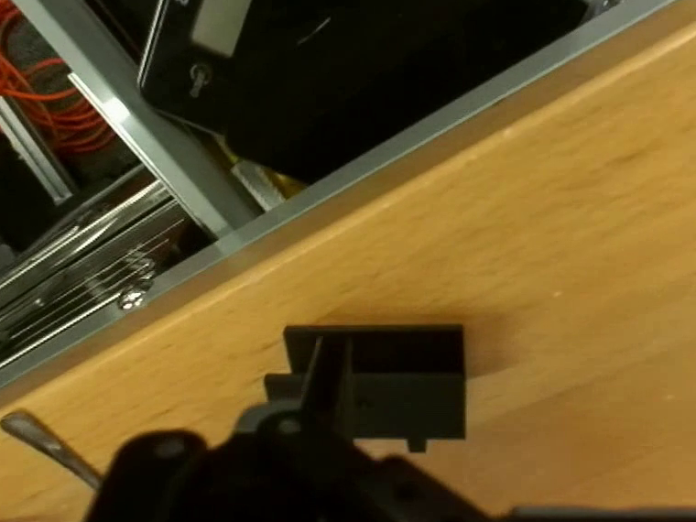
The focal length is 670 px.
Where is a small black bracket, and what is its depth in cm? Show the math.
Pixel: (377, 375)
Endpoints: (365, 326), (365, 438)
Apparent span = 438 − 326 = 112 px
True span ≈ 4.4 cm
Depth = focal length × true span ÷ apparent span = 670 × 4.4 ÷ 112 = 26.3 cm
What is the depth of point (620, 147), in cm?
23.3
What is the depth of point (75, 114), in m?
1.21
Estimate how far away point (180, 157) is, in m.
0.36
